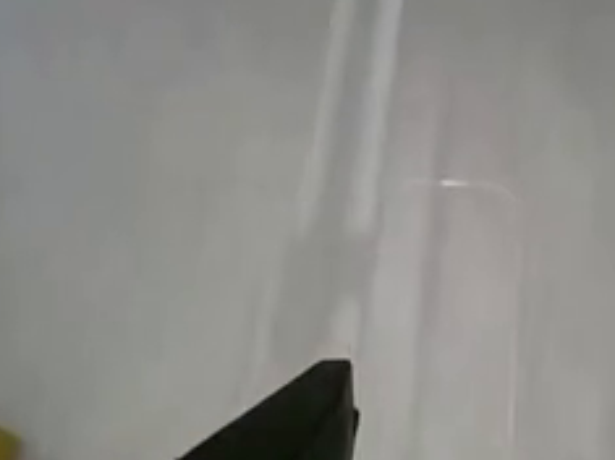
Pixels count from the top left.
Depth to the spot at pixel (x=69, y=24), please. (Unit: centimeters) about 32.9 cm
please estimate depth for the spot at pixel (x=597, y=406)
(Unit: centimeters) about 21.3 cm
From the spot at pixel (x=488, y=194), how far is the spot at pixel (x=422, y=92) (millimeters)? about 46 mm
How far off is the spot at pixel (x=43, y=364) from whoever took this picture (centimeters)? about 25.8 cm
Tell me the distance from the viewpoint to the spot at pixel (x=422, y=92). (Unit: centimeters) about 27.8 cm
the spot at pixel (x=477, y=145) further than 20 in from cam no
